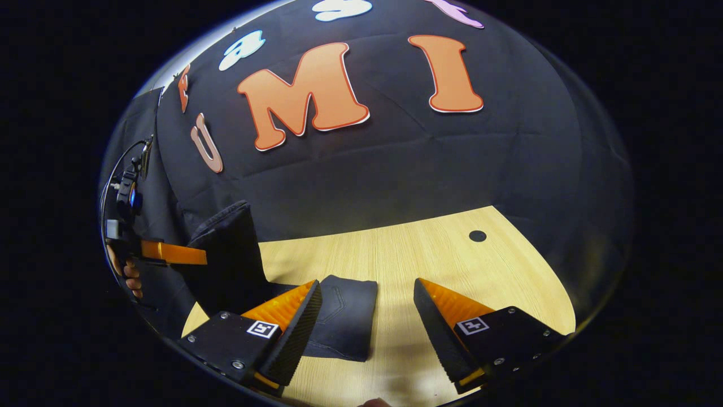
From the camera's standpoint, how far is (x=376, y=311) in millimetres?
327

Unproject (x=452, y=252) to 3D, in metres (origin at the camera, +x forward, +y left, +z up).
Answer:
(0.425, -0.236, -0.132)

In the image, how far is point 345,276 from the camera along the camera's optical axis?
1.467 ft

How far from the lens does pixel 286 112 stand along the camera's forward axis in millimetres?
386

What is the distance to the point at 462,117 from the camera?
13.91 inches

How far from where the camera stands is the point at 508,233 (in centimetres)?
41.2

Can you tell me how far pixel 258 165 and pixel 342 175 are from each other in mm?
282

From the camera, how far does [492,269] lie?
329 millimetres

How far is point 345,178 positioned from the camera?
504mm

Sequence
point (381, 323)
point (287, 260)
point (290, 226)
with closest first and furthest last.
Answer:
point (381, 323) → point (287, 260) → point (290, 226)

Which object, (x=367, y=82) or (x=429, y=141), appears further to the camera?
(x=429, y=141)

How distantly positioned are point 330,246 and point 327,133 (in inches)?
15.46

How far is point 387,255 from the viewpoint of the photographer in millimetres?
479

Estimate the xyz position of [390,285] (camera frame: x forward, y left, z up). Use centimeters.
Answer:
(38.5, -6.4, -20.3)

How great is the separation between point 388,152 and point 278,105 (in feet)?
1.09

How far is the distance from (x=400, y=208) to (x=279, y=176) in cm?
39.7

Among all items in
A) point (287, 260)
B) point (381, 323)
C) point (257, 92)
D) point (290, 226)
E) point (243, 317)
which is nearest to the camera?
point (243, 317)

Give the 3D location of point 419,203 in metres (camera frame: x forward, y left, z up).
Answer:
(0.538, -0.175, 0.017)

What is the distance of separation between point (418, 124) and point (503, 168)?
1.030 feet

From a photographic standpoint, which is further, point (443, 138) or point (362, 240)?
point (362, 240)

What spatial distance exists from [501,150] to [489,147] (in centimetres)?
4.8

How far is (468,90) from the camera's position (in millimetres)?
298

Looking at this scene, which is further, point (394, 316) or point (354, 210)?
point (354, 210)
